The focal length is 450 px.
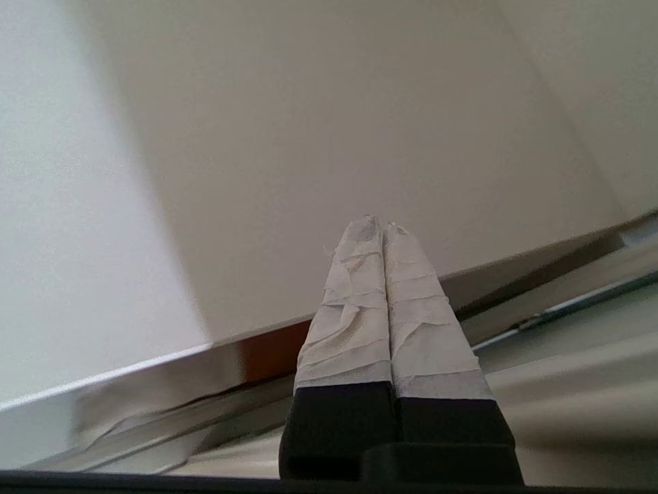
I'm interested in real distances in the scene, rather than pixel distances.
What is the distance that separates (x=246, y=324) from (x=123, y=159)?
155 millimetres

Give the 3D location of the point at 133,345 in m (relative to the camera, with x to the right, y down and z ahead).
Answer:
(-0.123, 0.062, 0.282)

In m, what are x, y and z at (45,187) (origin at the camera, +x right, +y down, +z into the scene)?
(-0.192, -0.040, 0.305)

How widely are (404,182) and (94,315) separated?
29.0 centimetres

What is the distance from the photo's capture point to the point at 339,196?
39.8 cm

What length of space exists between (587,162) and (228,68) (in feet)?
1.52

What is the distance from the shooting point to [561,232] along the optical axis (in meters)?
0.50

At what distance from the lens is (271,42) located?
45.2 centimetres

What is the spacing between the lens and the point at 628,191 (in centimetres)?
57.0

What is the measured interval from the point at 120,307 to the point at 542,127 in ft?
1.76

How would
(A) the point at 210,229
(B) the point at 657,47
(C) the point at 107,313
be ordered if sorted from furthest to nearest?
(B) the point at 657,47
(A) the point at 210,229
(C) the point at 107,313

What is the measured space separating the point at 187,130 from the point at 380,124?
0.19 m

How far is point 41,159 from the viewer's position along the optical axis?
313mm

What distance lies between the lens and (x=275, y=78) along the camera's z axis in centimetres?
43.3

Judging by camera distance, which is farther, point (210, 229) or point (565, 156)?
point (565, 156)

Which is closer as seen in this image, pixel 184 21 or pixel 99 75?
pixel 99 75

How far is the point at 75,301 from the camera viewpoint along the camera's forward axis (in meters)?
0.28

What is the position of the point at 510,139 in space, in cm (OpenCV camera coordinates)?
(21.9, -12.9, 53.6)

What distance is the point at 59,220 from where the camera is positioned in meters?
0.30

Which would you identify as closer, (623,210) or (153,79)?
(153,79)

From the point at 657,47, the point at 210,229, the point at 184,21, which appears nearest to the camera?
the point at 210,229

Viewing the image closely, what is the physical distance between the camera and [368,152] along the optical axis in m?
0.44

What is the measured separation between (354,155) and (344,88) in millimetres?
86
